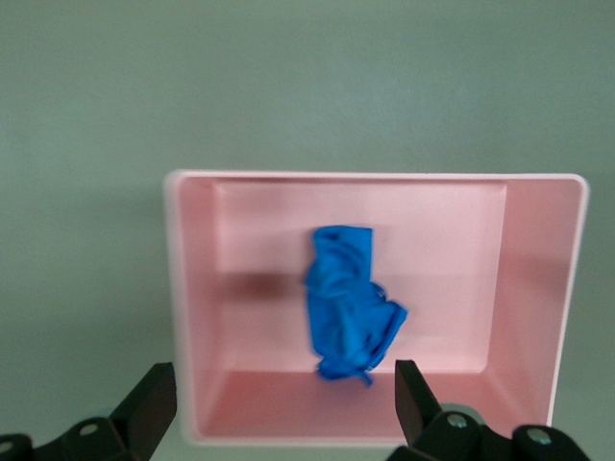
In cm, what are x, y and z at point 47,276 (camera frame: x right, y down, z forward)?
(-28.3, 4.8, 39.7)

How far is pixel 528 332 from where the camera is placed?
1.118 feet

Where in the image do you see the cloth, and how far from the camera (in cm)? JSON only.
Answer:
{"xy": [348, 303], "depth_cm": 33.9}

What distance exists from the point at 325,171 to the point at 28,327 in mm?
370

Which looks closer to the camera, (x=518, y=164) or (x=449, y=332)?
(x=518, y=164)

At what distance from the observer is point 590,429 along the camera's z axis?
0.427m

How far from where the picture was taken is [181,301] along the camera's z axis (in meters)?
0.310

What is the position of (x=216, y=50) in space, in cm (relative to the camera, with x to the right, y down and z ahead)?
(-8.8, -17.1, 34.7)

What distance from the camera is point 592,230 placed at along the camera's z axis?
0.378m

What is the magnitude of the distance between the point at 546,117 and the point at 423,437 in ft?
1.194

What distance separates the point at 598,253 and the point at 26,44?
0.602 metres

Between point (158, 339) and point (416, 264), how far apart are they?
0.294 metres

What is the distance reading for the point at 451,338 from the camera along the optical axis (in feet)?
1.336

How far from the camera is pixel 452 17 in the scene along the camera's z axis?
1.109 ft

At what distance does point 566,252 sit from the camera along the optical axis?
294mm

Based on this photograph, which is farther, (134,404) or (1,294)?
(1,294)

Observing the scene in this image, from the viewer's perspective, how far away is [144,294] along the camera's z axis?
0.400 meters

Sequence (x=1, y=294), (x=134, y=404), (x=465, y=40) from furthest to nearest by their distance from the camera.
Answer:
(x=1, y=294)
(x=465, y=40)
(x=134, y=404)
